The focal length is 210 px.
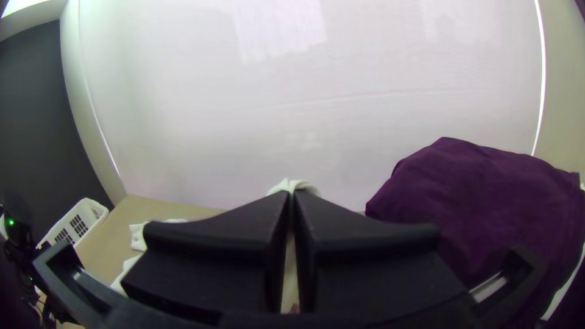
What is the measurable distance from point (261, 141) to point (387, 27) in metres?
0.412

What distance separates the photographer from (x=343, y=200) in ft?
1.829

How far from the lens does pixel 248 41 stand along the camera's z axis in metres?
0.442

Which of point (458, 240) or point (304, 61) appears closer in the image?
point (458, 240)

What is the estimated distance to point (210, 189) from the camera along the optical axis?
66.9cm

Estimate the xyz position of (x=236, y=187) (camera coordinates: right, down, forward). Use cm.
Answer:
(-18.0, 15.0, 63.4)

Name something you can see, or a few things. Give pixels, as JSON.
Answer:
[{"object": "t-shirt", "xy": [292, 183]}]

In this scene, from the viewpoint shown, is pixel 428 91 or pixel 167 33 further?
pixel 167 33

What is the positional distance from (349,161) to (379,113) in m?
0.143

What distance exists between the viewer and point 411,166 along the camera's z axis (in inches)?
8.32

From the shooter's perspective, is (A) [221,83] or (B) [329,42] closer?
(B) [329,42]

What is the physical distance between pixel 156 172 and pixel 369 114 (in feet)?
2.660

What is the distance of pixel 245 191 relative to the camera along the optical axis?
63.0 cm

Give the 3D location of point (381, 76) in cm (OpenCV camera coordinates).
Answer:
(19.1, -13.7, 40.9)

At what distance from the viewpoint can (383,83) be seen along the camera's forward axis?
0.414m

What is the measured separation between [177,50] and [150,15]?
188 millimetres

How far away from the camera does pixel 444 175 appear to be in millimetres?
177

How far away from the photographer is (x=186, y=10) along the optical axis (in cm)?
43.1
